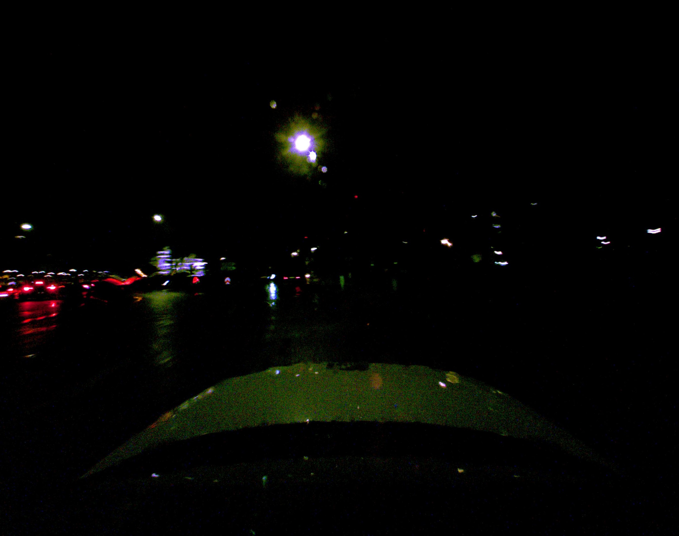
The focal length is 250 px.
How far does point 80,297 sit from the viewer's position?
2261 centimetres

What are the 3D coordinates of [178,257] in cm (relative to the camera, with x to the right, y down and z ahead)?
(-2070, -105, 3174)

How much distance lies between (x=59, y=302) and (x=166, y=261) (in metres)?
10.6

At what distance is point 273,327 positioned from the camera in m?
6.98

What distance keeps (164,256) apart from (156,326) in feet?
92.9

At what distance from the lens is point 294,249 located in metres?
27.5

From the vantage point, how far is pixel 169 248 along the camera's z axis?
3129 cm

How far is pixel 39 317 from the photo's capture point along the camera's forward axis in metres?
10.6

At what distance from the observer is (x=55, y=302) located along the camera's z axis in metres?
21.3

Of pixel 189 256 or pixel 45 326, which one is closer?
pixel 45 326

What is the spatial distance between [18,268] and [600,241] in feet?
230

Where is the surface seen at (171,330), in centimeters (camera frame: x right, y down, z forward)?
(-476, 174, 699)

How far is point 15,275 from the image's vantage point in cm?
3772

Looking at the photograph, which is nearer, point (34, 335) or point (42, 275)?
point (34, 335)

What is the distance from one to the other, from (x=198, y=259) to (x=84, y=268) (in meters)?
27.3

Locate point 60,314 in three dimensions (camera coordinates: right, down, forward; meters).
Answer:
(-12.88, 2.14, 11.52)

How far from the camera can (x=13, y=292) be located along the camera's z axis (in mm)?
24155

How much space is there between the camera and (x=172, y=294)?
119 ft

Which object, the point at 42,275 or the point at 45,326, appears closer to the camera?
the point at 45,326

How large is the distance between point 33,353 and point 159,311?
6106 mm

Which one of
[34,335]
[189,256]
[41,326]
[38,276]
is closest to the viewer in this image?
[34,335]

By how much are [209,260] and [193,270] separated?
6.43 meters

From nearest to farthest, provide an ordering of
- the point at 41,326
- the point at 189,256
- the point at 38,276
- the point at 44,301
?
the point at 41,326, the point at 44,301, the point at 189,256, the point at 38,276
